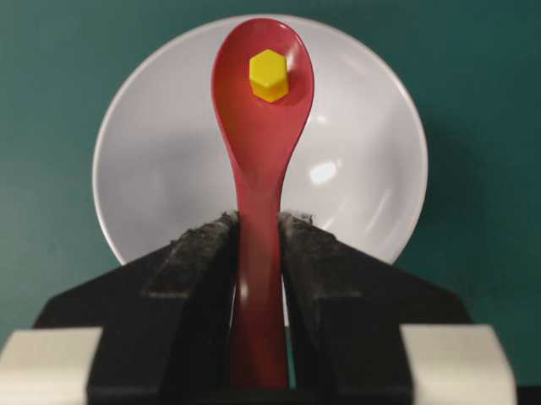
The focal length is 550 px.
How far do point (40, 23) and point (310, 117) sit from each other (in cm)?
20.1

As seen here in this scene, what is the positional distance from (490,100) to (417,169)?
0.380 ft

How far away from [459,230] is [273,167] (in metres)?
0.174

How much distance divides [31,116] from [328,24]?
7.79 inches

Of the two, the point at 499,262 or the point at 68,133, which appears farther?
the point at 68,133

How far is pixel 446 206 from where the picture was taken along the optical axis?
1.029 ft

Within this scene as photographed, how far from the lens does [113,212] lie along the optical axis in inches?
10.39

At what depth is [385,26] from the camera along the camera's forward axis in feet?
1.155

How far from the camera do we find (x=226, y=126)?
17.6 centimetres

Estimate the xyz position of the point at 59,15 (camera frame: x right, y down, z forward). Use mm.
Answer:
(-140, -132, 371)

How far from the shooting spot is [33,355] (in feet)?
0.240

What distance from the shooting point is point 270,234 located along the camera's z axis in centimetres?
16.3

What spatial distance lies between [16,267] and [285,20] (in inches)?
8.04

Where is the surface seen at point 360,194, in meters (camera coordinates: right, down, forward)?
(0.049, -0.009, 0.289)

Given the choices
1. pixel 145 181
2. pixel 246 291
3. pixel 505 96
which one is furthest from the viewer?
pixel 505 96

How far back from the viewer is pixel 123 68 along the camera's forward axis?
1.160 feet

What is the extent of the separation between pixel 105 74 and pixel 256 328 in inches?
10.04

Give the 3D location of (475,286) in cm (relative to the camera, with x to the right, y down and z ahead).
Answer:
(11.3, 4.1, 29.9)

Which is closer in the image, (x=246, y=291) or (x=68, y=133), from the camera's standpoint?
(x=246, y=291)

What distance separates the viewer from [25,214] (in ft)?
1.069

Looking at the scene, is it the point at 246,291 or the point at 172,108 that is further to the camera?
the point at 172,108

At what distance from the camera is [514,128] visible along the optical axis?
32.6 cm

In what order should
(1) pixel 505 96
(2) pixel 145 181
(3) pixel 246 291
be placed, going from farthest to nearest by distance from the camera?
1. (1) pixel 505 96
2. (2) pixel 145 181
3. (3) pixel 246 291
